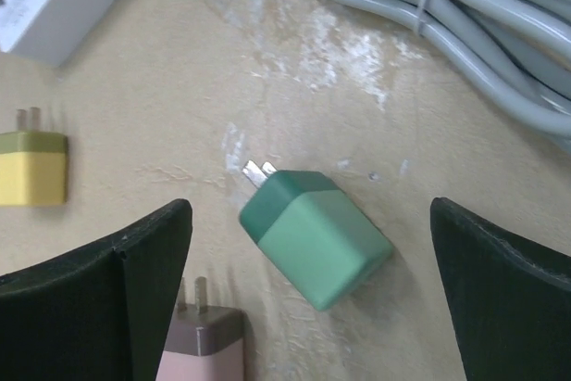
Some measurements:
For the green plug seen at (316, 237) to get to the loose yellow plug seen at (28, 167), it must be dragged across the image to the left.
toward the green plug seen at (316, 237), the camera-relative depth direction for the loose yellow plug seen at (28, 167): closer
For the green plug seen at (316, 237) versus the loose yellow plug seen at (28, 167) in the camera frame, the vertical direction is down.
